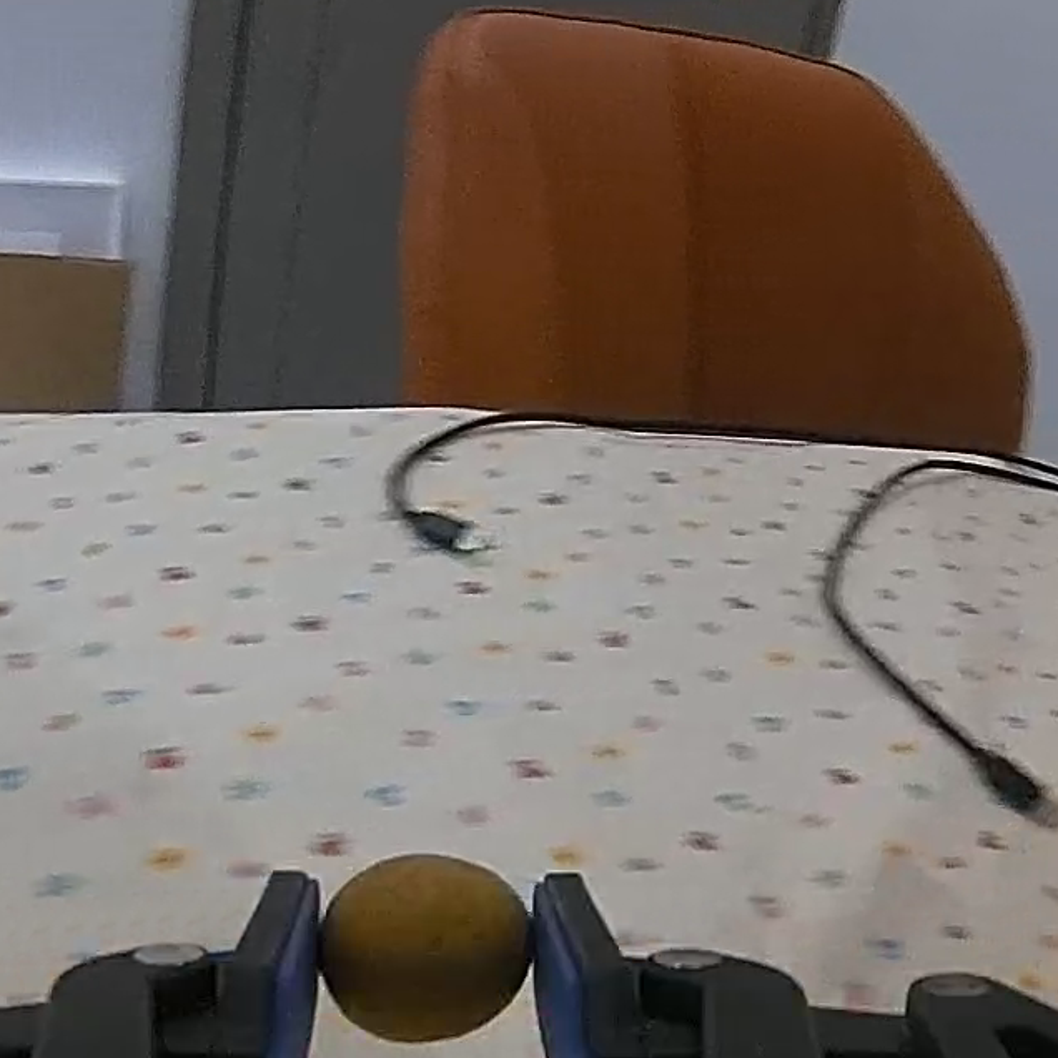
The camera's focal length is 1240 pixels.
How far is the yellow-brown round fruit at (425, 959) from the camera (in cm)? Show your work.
True size ≈ 2.2 cm
Edges: (425, 855), (425, 1042)
Size in pixels = 1042 - 855 = 187 px
Depth = focal length * true size / size in pixels = 1240 * 2.2 / 187 = 14.6 cm
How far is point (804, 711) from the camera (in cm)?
34.4
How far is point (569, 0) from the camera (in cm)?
148.9
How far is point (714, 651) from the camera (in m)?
0.36
